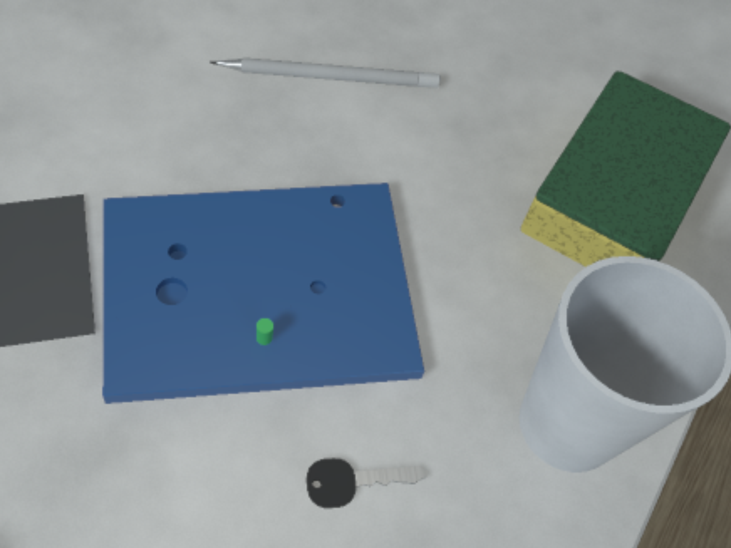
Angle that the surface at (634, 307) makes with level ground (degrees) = 84
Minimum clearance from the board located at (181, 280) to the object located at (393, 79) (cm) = 7.7
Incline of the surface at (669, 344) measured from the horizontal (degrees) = 84
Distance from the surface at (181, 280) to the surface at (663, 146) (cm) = 26.4
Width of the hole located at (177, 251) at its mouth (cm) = 1.0
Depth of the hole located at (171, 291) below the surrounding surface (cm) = 0.6
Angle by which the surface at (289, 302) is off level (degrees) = 0
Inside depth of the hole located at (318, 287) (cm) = 0.4
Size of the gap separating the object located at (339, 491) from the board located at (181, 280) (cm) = 3.7
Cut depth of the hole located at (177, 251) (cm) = 0.7
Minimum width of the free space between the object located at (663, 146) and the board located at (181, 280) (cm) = 6.9
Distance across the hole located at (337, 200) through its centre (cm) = 0.8
